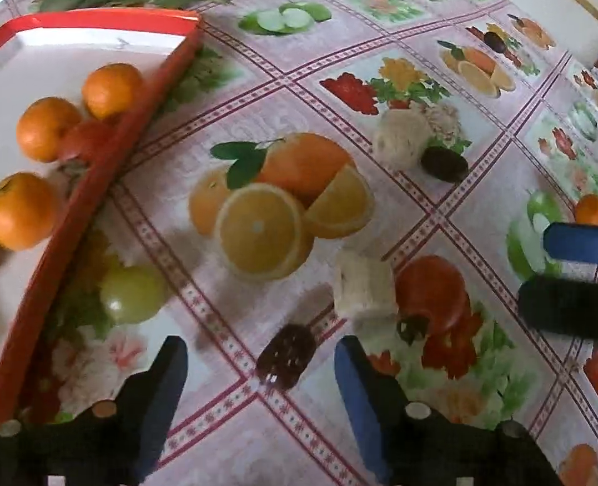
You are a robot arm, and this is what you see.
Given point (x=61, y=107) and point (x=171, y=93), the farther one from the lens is point (x=171, y=93).
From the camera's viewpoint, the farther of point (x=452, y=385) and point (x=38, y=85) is point (x=38, y=85).
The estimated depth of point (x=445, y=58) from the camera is 246 mm.
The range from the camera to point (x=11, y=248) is 109 mm.
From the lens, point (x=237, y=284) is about 141 mm away.
